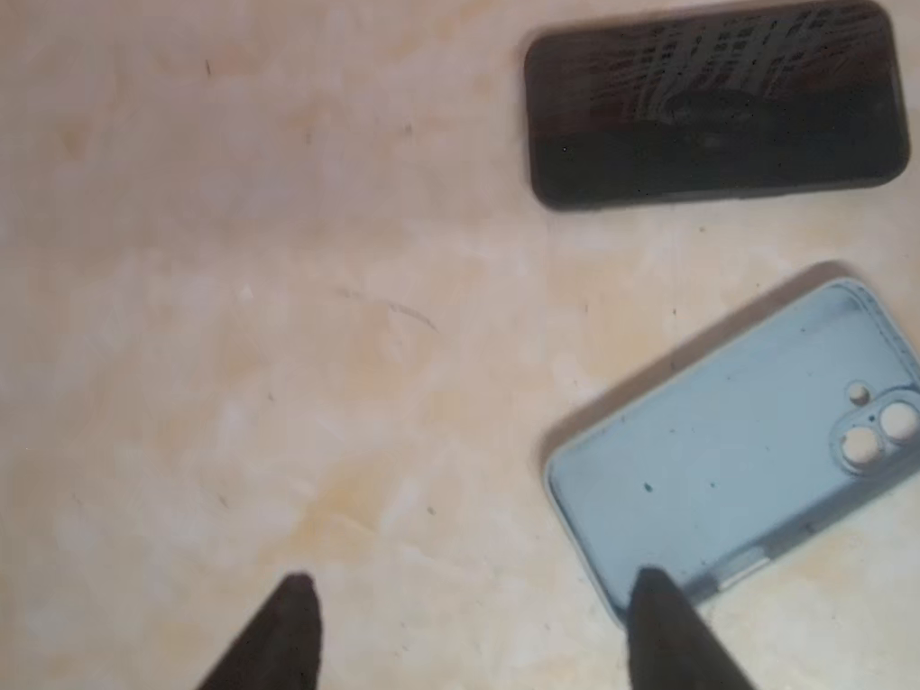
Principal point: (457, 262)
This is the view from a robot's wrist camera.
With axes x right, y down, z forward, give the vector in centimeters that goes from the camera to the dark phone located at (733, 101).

(10.7, -6.2, 25.1)

